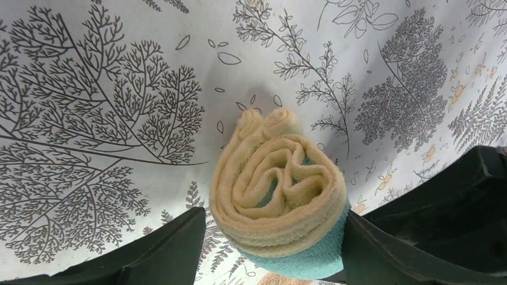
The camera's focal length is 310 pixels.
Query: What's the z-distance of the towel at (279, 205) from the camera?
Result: roughly 0.120 meters
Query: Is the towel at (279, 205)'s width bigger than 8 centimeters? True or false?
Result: false
